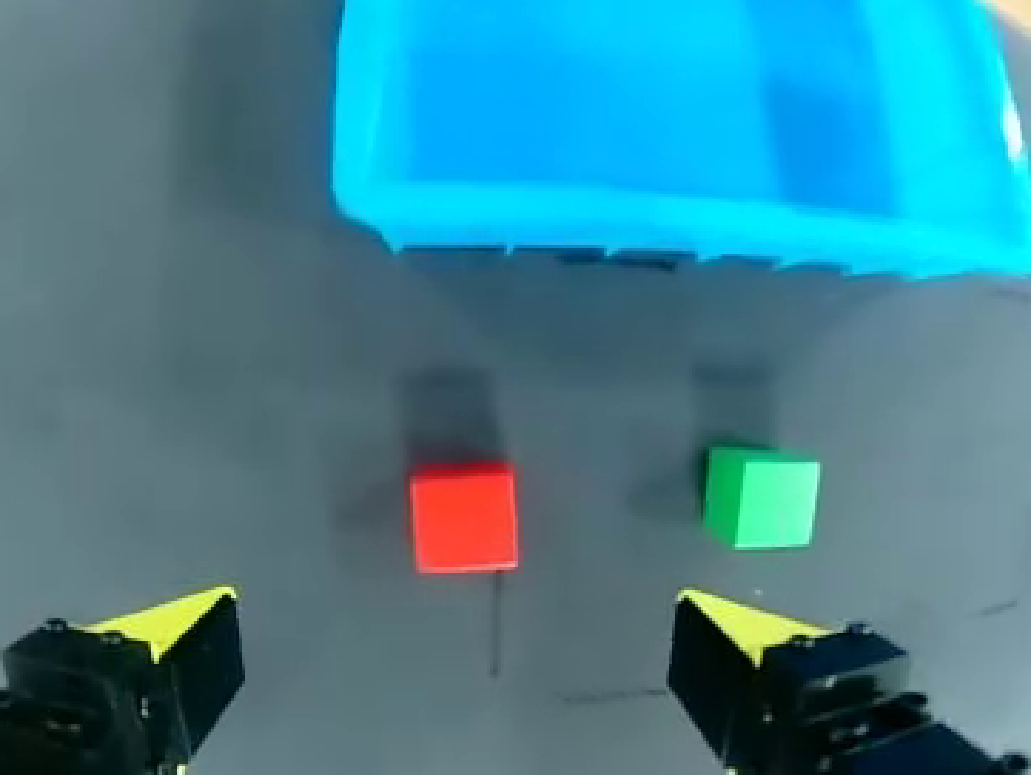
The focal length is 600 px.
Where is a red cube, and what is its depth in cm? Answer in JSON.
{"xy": [462, 517], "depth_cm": 17.2}
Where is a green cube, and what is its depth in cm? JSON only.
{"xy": [761, 494], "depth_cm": 16.8}
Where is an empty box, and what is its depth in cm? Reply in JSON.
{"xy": [673, 41], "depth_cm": 19.2}
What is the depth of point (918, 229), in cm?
12.4
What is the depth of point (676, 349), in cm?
19.7
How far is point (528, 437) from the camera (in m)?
0.20
